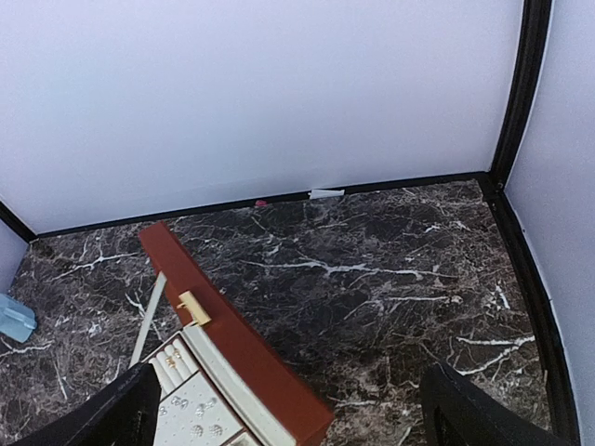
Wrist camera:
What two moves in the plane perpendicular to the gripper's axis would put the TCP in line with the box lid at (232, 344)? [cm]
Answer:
The sideways and vertical offset from the gripper's axis to the box lid at (232, 344) is 3.8 centimeters to the left and 7.0 centimeters down.
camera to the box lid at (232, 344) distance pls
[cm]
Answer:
The box lid at (232, 344) sits 19.8 centimeters from the camera.
